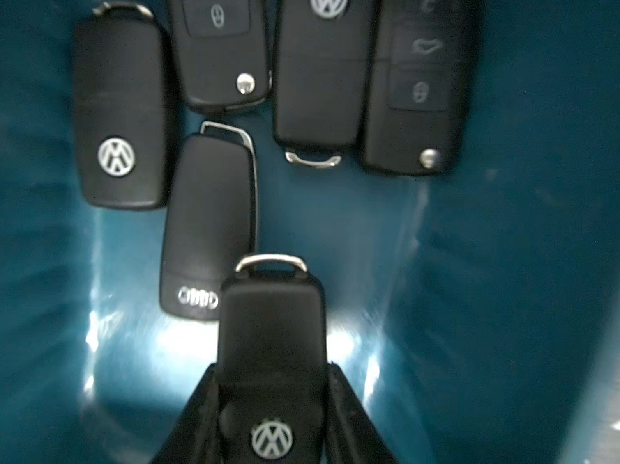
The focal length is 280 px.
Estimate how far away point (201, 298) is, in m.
0.099
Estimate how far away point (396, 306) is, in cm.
11.8
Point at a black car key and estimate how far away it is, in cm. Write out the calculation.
Position in the image: (429, 13)
Edges: (372, 66), (470, 79)
Span in pixels = √((470 − 372)² + (79 − 66)²) = 99 px
Physical span ≈ 3.3 cm
Distance = focal length × physical span / span in pixels = 280 × 3.3 / 99 = 9.3 cm
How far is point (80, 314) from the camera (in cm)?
11.9
